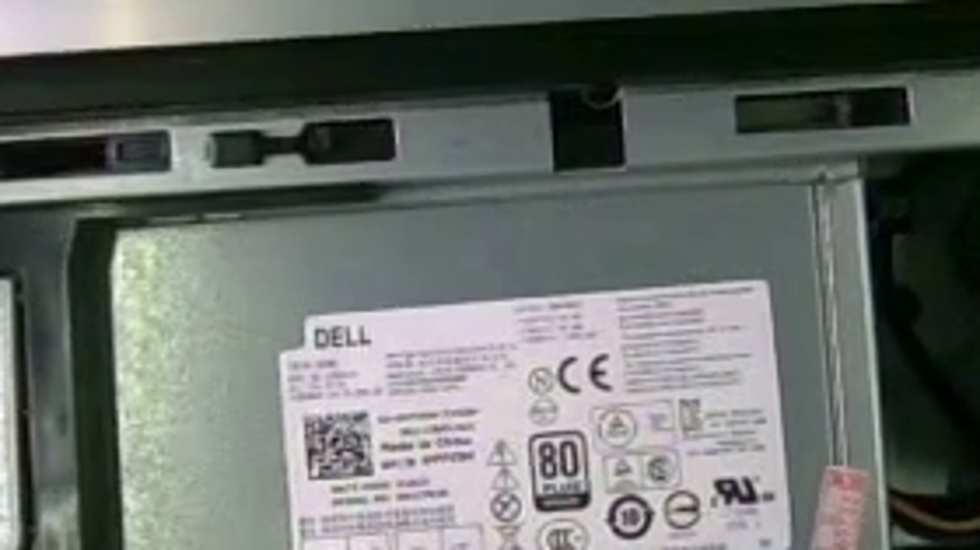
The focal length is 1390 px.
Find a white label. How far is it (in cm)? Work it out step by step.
Location: (575, 432)
Opposite edges: (285, 456), (777, 416)
Apparent span = √((777 − 285)² + (456 − 416)²) = 494 px
Physical span ≈ 7.7 cm
Distance from the camera = focal length × physical span ÷ apparent span = 1390 × 7.7 ÷ 494 = 21.7 cm
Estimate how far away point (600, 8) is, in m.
0.382
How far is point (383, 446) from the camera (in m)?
0.216
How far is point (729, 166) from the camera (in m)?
0.213
